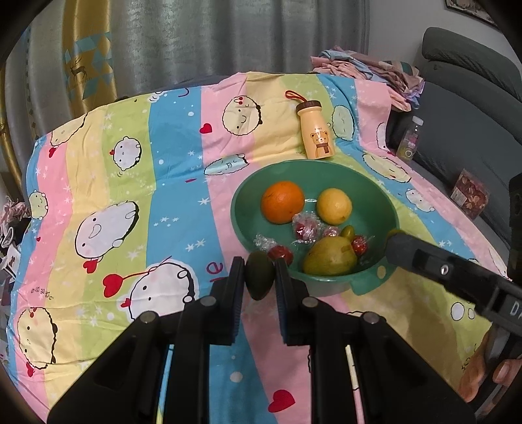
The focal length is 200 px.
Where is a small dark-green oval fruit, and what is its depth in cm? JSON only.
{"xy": [260, 271], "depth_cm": 11.0}
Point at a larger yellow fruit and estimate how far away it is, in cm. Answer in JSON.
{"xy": [334, 205], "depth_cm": 27.7}
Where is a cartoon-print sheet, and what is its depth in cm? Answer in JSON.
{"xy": [131, 187], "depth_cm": 39.1}
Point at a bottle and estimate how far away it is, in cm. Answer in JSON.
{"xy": [314, 131], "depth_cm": 41.2}
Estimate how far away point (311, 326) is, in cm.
6.9
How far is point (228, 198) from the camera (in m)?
0.353
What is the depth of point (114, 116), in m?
0.329
